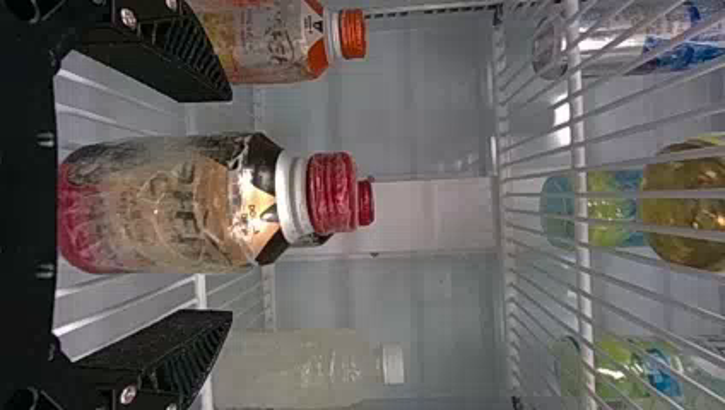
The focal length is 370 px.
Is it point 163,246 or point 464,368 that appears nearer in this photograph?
point 163,246

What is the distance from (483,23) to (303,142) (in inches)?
10.00

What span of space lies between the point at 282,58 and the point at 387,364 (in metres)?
0.26

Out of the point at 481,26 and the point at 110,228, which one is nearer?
the point at 110,228

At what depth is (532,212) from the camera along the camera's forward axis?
32.7cm

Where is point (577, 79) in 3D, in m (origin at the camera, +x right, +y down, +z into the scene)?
(0.145, -0.086, 0.255)

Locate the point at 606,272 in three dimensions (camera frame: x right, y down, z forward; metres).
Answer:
(0.284, 0.083, 0.441)

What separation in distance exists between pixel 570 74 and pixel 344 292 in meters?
0.33

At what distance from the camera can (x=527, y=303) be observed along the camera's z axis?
1.292 ft

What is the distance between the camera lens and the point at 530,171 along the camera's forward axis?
388mm

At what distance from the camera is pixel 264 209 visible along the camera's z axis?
14.6cm

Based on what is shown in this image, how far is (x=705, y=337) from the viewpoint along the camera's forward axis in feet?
0.95

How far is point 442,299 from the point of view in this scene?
0.45m

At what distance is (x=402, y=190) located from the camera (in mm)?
439

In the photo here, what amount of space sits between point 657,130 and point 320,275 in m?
0.44

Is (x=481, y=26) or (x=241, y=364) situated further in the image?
(x=481, y=26)

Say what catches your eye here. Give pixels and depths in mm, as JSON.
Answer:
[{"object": "red-capped bottle", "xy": [171, 205], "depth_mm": 144}]

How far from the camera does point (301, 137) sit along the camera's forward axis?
0.46m
